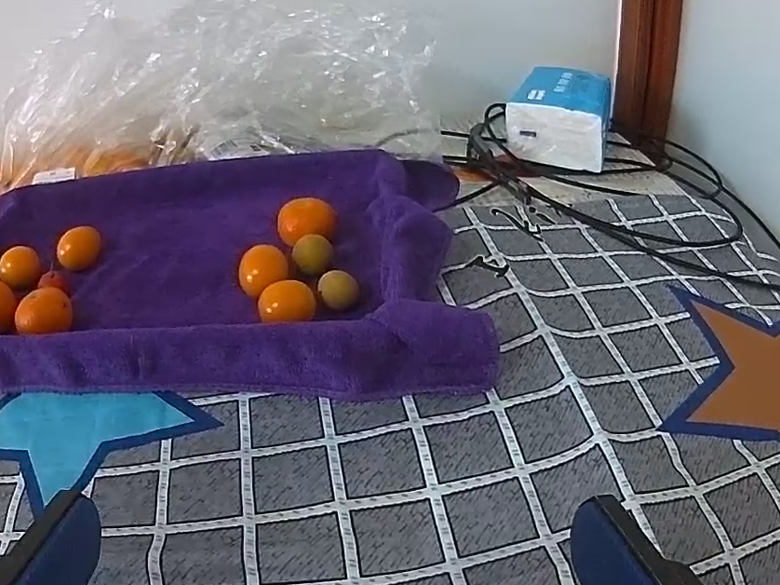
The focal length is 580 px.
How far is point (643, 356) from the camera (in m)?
0.295
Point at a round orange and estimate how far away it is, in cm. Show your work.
Pixel: (286, 300)
Edges: (257, 302), (314, 299)
Size in the image = √((314 − 257)² + (302 − 299)²) = 57 px
Actual size ≈ 3.2 cm
Distance from the camera = focal length × actual size / size in the image = 580 × 3.2 / 57 = 32.6 cm
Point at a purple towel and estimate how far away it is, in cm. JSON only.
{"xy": [415, 337], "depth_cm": 28.2}
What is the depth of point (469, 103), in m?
0.594
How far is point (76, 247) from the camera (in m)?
0.395
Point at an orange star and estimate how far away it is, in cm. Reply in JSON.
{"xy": [777, 384], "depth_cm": 26.5}
